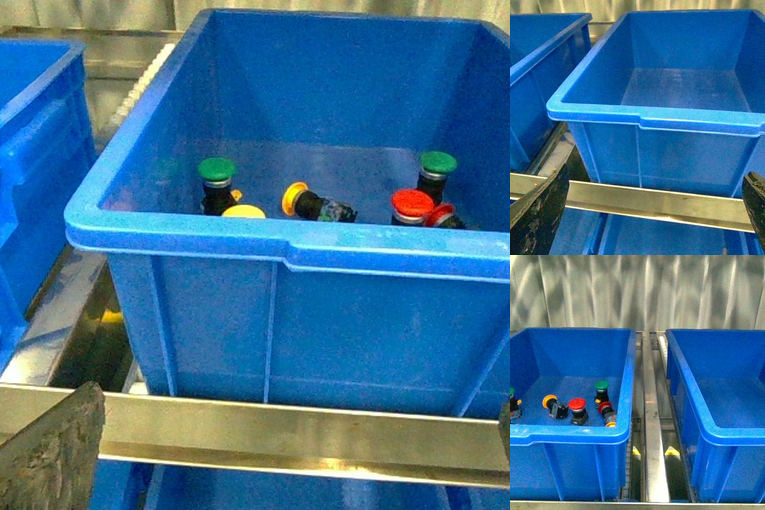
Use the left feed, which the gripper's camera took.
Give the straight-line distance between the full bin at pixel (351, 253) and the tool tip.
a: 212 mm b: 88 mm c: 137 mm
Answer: c: 137 mm
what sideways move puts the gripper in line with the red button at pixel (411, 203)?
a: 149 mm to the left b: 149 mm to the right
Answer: b: 149 mm to the right
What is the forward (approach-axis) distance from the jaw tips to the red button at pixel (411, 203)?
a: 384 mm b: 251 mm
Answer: a: 384 mm
